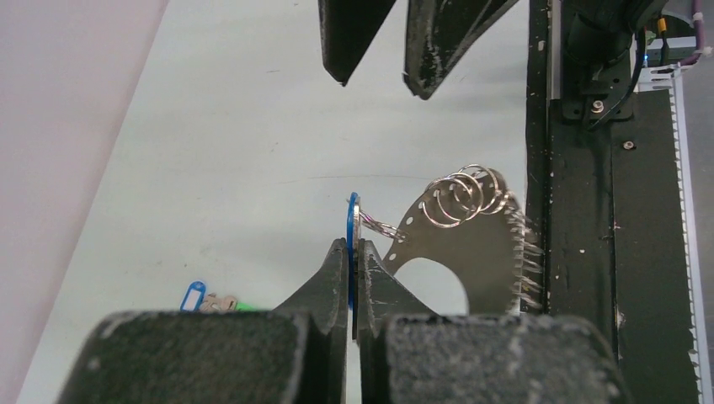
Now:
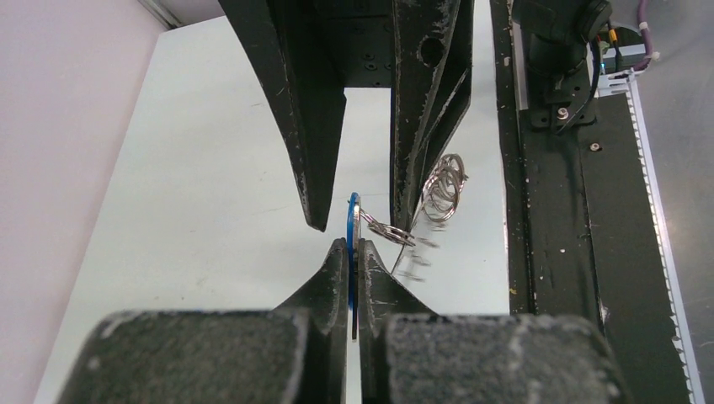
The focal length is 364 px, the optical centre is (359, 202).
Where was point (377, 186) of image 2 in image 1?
[393, 167]
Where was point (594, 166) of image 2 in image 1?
[626, 165]
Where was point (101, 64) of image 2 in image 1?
[111, 15]
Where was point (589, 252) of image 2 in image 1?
[610, 255]
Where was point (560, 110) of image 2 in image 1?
[595, 103]
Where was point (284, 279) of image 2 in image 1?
[290, 254]
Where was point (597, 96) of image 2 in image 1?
[637, 91]
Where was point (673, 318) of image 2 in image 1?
[692, 331]
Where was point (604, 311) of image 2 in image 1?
[620, 317]
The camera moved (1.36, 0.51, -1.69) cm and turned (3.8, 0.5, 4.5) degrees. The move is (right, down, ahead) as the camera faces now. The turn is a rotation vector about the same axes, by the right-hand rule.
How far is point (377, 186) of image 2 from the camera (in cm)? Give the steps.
In image 1: (393, 167)
Lens distortion: small
With the camera's turn undone = (393, 167) rotated by (-3.8, -0.5, -4.5) degrees = (388, 189)
Parallax in x = 388 - 377 = 11 px
Pixels from centre = 388 - 359 = 29 px
Depth = (focal length · move right - pixels from centre · move ahead) / parallax = (364 · 1.36 - 29 · (-1.69)) / 11 = (495.04 - (-49.01)) / 11 = 544.05 / 11 = 49.5 cm
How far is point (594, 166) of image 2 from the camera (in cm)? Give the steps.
In image 1: (626, 165)
Lens distortion: small
With the camera's turn undone = (626, 165) rotated by (-3.8, -0.5, -4.5) degrees = (617, 169)
Parallax in x = 617 - 594 = 23 px
Pixels from centre = 617 - 359 = 258 px
Depth = (focal length · move right - pixels from centre · move ahead) / parallax = (364 · 1.36 - 258 · (-1.69)) / 23 = (495.04 - (-436.02)) / 23 = 931.06 / 23 = 40.5 cm
